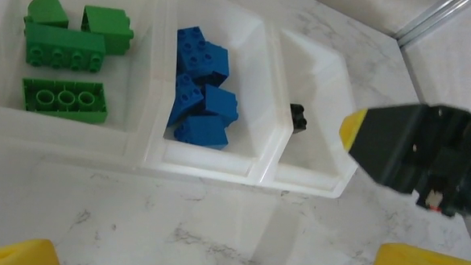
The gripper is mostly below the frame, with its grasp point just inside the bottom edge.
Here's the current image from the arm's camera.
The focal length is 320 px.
(1) Is the closest approach of the TCP's axis to the green lego near column 106, row 22 within 5 cm? True or false?
Solution: False
(2) I need to line up with the green brick near column 56, row 47. How far sideways? Round it. Answer in a sentence.
Solution: The off-center distance of the green brick near column 56, row 47 from the gripper centerline is 14 cm to the left.
(3) Q: Based on the wrist camera image, which vertical direction must the end effector shift to point directly at the green brick near column 56, row 47? Answer in a sentence.
Solution: Aiming the end effector at the green brick near column 56, row 47 requires, in the camera image, a move up.
(4) gripper pushed 60 cm where it points... still short of the green lego near column 106, row 22? True or false?
Solution: False
